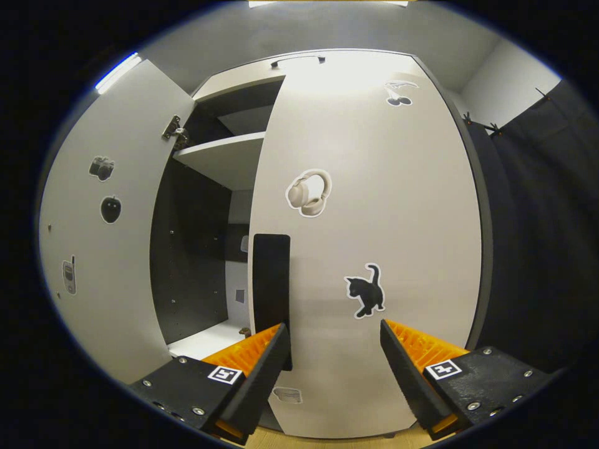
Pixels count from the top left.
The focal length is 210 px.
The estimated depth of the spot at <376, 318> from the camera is 160 mm.
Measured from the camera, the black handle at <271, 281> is 156 mm away.
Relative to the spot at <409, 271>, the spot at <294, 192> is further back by 41 mm.
